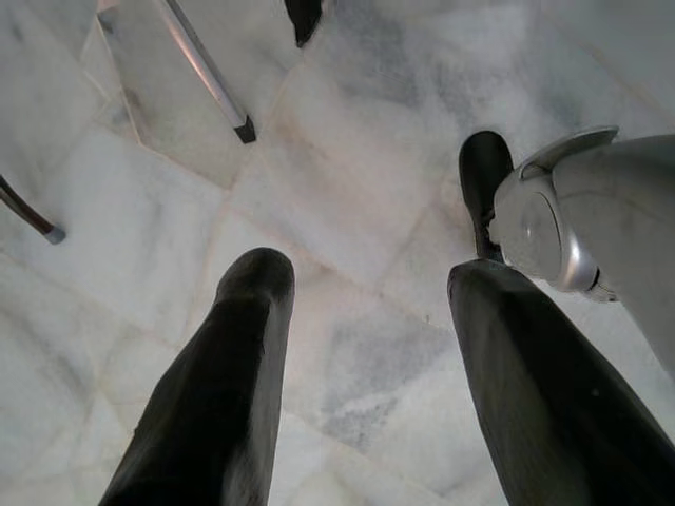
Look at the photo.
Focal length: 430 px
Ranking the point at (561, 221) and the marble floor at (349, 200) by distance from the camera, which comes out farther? The marble floor at (349, 200)
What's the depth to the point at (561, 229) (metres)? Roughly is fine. 0.26 m
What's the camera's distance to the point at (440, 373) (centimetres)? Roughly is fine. 65 cm
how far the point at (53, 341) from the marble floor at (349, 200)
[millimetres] 592 mm
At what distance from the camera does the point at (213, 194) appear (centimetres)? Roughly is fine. 67 cm
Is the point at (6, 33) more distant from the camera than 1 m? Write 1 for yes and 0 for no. 0
